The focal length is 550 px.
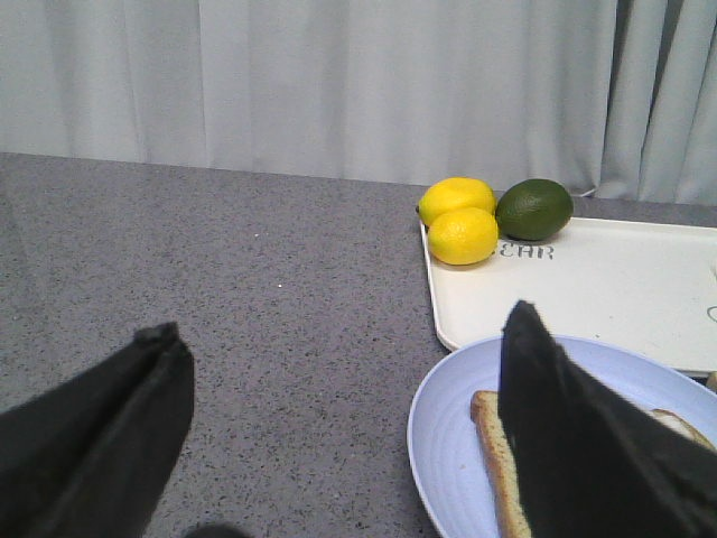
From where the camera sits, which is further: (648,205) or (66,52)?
(648,205)

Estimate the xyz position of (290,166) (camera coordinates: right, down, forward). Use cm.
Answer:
(-9.4, -10.6, 74.7)

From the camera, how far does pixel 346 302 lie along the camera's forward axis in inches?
19.28

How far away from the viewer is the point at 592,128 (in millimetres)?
704

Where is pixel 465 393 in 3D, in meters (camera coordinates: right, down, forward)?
(0.073, 0.103, 0.381)

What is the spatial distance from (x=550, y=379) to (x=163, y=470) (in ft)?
0.22

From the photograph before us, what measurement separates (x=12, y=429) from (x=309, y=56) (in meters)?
0.66

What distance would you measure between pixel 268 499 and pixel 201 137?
0.53 m

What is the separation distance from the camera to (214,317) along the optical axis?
1.503 feet

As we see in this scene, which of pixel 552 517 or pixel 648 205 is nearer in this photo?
pixel 552 517

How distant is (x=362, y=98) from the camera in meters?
0.70

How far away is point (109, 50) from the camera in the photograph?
26.78 inches

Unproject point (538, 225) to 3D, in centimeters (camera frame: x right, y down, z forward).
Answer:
(19.0, -1.9, 58.5)

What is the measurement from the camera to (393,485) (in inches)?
12.83

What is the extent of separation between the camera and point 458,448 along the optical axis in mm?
347

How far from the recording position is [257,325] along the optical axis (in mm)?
451

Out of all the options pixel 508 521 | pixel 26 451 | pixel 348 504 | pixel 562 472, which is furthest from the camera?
pixel 348 504

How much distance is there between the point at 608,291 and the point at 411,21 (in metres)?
0.38

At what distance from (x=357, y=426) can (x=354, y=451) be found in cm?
2.1

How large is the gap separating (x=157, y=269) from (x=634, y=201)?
0.61m

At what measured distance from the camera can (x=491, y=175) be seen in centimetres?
75.2

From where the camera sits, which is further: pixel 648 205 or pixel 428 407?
pixel 648 205

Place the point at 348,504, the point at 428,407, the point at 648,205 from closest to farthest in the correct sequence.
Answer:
the point at 348,504
the point at 428,407
the point at 648,205
